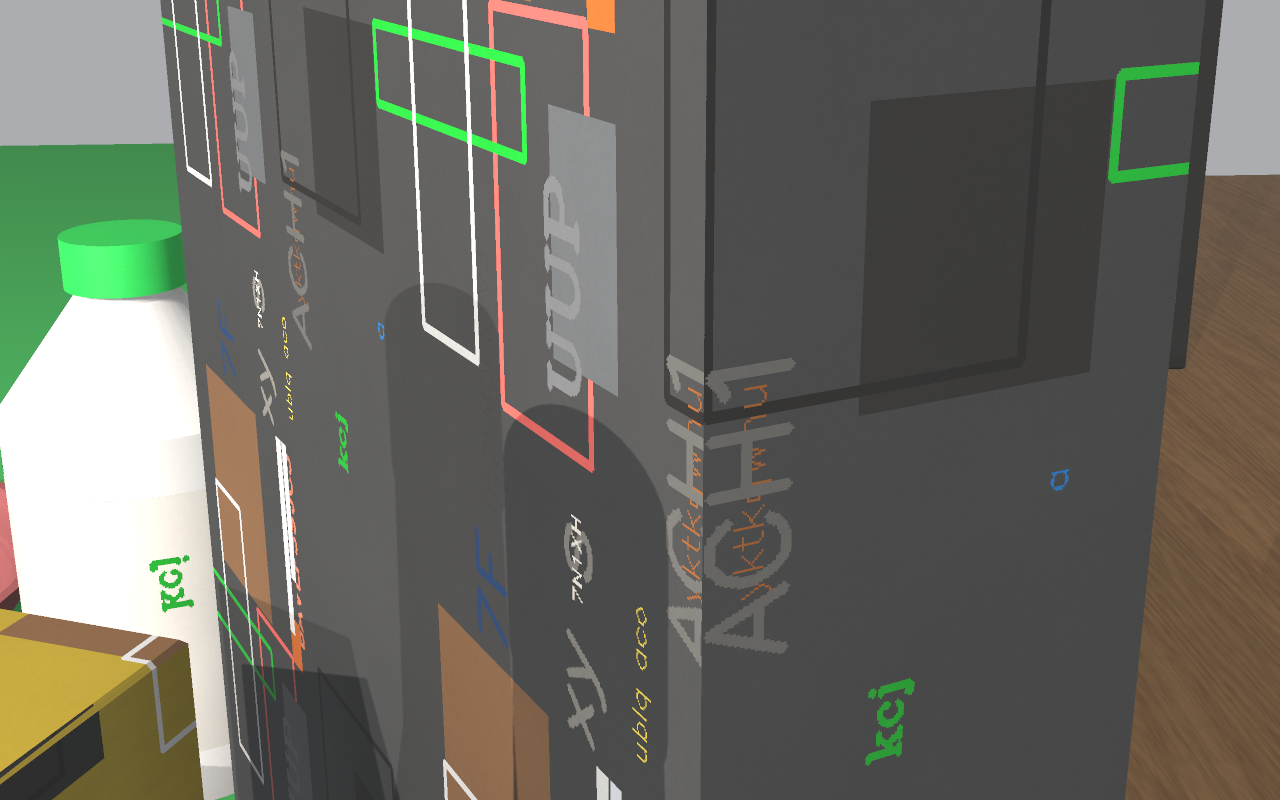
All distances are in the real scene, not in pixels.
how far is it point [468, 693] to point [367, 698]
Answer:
4.6 centimetres
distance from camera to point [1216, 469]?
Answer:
258.1 centimetres
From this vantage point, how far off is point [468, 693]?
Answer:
20.7 centimetres
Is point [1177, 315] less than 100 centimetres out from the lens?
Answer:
no
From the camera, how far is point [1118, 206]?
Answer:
15.8 centimetres
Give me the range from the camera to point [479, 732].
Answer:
20.6 centimetres
